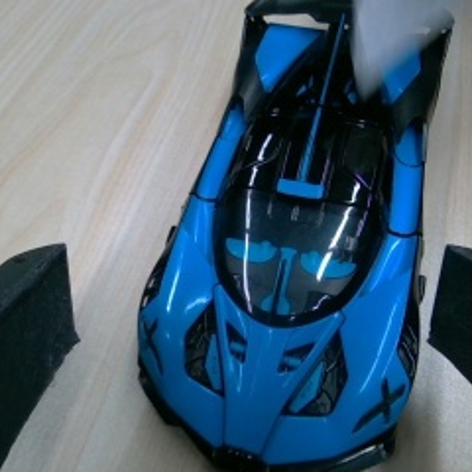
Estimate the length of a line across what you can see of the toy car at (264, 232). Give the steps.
Real size ≈ 5.3 cm
Edges: (179, 224), (420, 248)
Size in pixels = √((420 − 179)² + (248 − 224)²) = 242 px
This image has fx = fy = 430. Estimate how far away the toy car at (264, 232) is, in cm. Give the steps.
Distance = focal length × real size ÷ size in pixels = 430 × 5.3 ÷ 242 = 9.4 cm
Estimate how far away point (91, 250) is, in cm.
14.6
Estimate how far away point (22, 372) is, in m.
0.074
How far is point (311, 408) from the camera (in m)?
0.095
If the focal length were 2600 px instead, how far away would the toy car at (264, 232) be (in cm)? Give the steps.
Distance = focal length × real size ÷ size in pixels = 2600 × 5.3 ÷ 242 = 56.9 cm
